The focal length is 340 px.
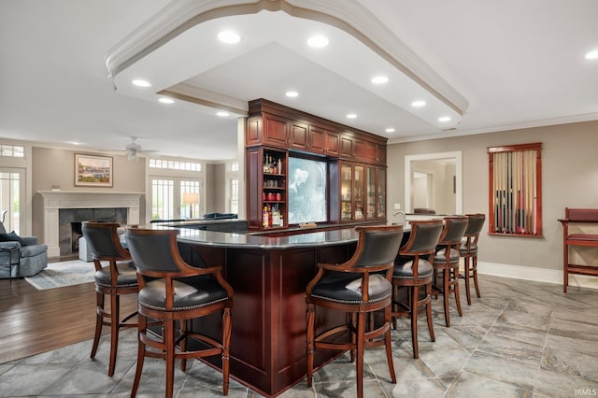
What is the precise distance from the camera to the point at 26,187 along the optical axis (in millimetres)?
7219

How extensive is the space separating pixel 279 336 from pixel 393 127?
4.53 meters

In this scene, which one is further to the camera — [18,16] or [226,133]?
[226,133]

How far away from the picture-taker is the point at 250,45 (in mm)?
2385

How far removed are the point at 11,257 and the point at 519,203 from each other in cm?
821

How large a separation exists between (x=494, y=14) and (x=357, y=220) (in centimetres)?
409

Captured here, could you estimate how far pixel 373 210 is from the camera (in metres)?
6.57

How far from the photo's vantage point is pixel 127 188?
8.80 m

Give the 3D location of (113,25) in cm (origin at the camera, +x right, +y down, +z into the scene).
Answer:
(-132, -123, 241)

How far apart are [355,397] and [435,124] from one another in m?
4.16

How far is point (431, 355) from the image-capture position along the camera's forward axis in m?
2.72

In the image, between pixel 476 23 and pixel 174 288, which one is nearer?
pixel 174 288

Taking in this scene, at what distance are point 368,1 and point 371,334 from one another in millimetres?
2108

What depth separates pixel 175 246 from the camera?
1870 millimetres

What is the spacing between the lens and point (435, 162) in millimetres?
9570

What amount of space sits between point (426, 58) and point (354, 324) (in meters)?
2.36

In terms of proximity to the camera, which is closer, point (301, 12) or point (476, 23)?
point (301, 12)

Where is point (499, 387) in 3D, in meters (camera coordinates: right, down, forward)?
(1.33, 1.25, 2.26)

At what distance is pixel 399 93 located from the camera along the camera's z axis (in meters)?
3.50

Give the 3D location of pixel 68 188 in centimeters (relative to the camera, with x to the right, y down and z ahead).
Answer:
(-532, -25, 785)

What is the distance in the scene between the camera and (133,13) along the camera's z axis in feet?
7.39

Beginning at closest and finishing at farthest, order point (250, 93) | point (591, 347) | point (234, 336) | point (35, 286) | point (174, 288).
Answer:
point (174, 288), point (234, 336), point (591, 347), point (250, 93), point (35, 286)

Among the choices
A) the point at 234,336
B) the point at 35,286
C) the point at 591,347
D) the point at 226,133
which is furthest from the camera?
the point at 226,133
